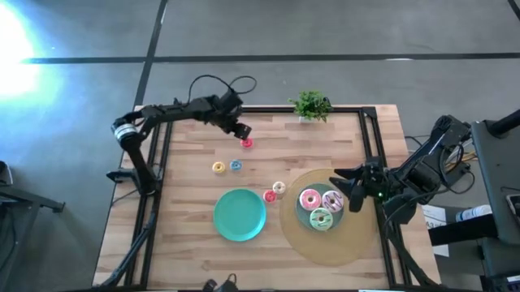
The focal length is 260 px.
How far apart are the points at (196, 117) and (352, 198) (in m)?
0.519
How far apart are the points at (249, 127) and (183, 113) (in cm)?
26.3
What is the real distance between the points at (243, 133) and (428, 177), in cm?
58.8
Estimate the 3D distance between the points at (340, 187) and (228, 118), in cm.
47.1
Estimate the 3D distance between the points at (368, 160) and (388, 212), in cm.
13.9
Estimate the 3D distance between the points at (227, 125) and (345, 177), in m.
0.457
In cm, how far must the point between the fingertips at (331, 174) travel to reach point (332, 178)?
3.1
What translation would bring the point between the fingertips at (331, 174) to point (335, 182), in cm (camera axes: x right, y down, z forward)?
0.2, 1.8, -3.3
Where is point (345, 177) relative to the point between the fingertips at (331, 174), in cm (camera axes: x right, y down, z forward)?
4.2, 0.8, 0.8
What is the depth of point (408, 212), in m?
0.562
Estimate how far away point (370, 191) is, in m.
0.667
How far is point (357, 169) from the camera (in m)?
0.723
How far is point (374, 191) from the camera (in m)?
0.661
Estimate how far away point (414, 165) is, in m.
0.620
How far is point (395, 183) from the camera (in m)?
0.652
